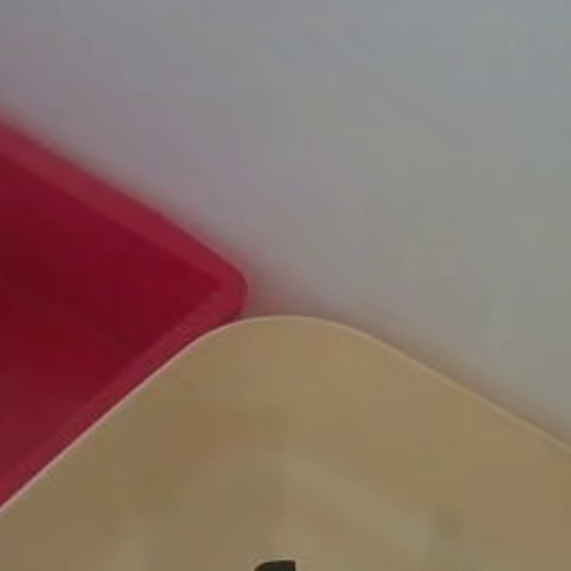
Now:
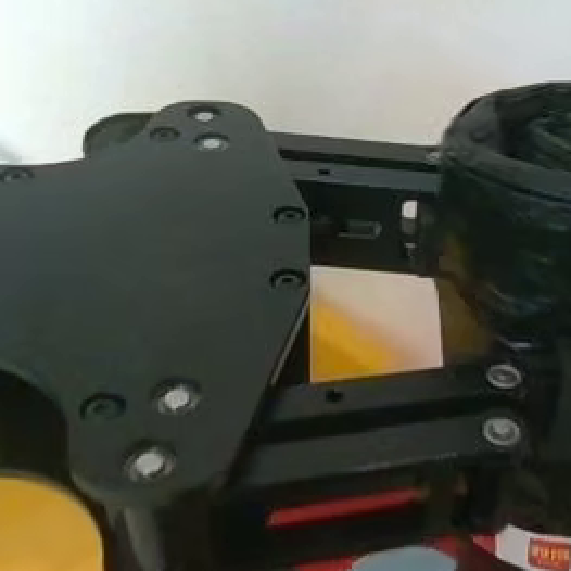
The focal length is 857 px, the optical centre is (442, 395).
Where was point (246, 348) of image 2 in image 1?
out of view
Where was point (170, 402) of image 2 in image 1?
out of view
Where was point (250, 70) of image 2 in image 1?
out of view
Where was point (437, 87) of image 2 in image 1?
out of view
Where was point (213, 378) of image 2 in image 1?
out of view
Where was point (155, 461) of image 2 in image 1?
out of view
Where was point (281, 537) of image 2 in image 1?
on the gripper
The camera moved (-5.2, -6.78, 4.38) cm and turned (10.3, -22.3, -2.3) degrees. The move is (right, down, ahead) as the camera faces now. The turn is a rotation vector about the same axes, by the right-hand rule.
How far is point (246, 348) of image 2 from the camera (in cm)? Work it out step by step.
Match in image 1: out of view, so can't triangulate
Depth by eye ≈ 12.5 cm
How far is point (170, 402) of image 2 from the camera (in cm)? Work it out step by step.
Match in image 1: out of view, so can't triangulate
Depth by eye ≈ 11.6 cm
